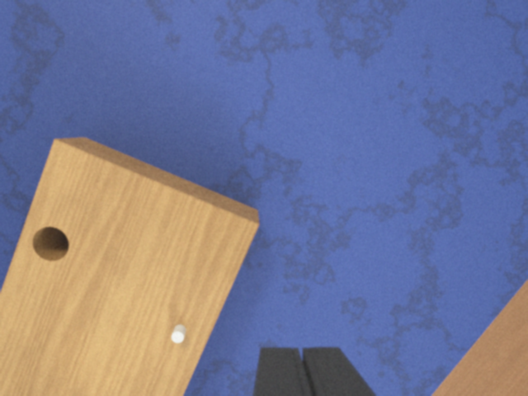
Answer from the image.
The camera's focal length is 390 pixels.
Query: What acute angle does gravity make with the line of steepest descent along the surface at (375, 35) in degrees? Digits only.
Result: 90
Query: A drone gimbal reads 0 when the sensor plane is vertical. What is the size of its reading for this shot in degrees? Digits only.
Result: 80
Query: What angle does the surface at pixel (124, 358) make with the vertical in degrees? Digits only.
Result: 90
